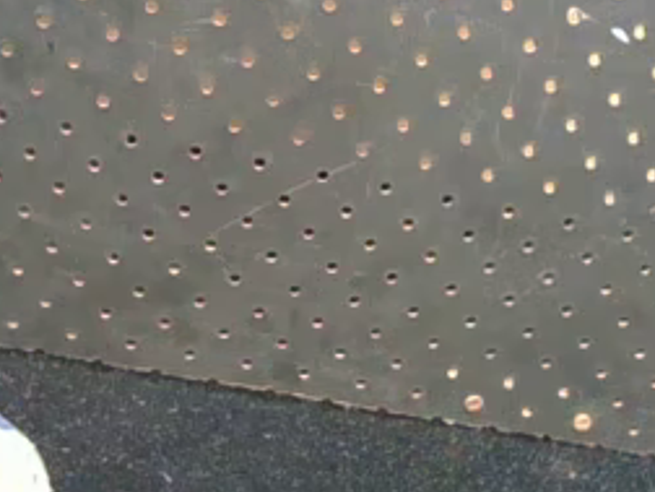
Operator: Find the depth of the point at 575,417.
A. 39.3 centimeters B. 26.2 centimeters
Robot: A
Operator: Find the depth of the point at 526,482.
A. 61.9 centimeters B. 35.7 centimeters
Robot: B
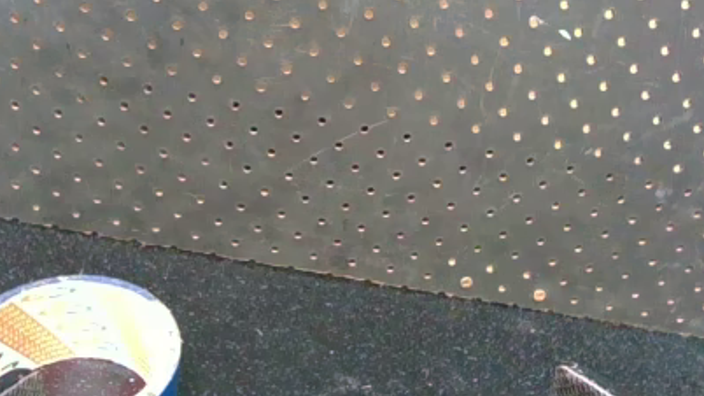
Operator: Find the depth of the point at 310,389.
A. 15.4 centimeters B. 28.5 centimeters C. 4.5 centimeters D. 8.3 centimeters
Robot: B
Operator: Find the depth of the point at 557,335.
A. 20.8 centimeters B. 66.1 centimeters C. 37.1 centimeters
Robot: C
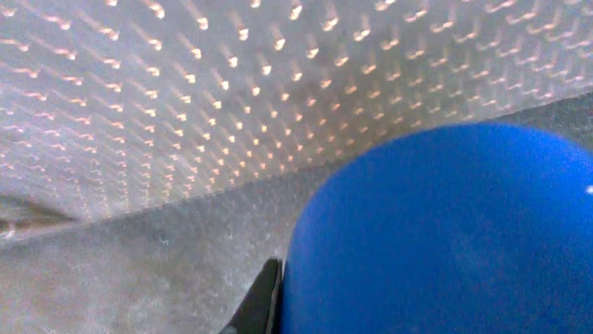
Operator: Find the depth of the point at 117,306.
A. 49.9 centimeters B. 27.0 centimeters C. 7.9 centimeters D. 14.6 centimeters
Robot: B
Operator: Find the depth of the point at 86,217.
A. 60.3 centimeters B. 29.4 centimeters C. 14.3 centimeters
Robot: B
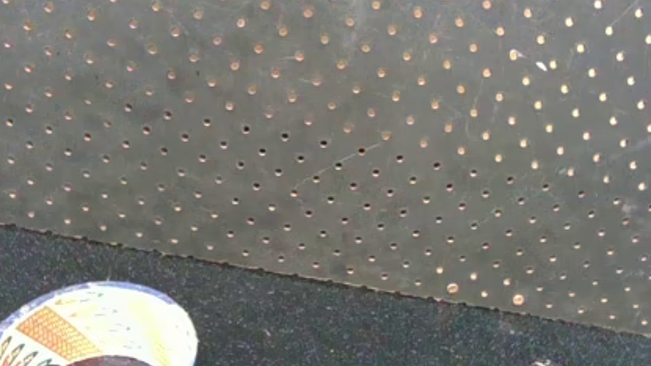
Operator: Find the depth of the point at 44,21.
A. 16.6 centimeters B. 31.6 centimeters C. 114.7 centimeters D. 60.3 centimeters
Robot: B
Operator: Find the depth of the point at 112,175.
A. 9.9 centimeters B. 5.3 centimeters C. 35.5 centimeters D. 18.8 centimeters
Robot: C
